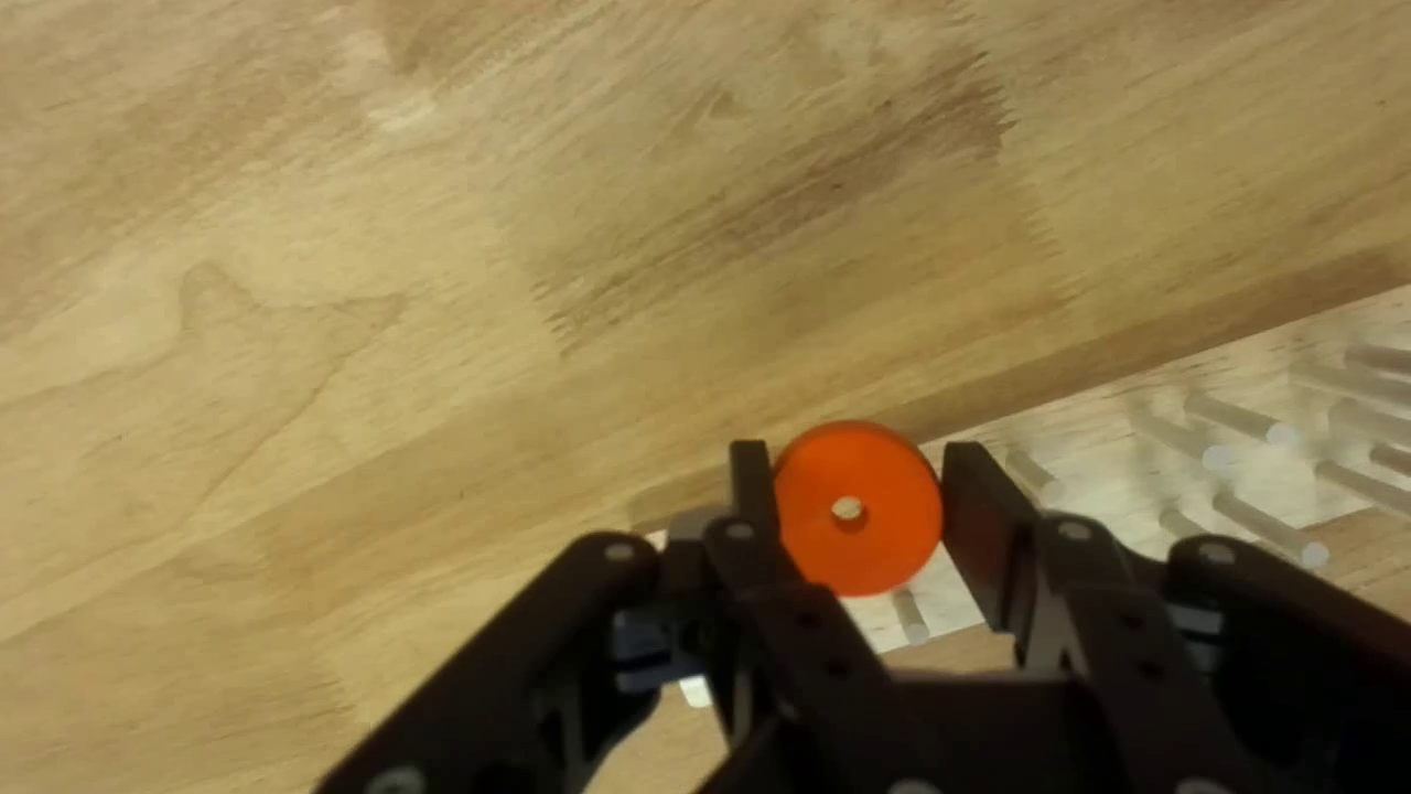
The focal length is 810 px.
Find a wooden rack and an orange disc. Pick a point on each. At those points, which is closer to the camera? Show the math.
Wooden rack: at (1103, 441), depth ≈ 22.1 cm
Orange disc: at (881, 474), depth ≈ 16.3 cm
Comparison: 16.3 < 22.1
Answer: orange disc
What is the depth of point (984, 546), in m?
0.142
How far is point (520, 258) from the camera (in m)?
0.225
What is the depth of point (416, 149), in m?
0.221
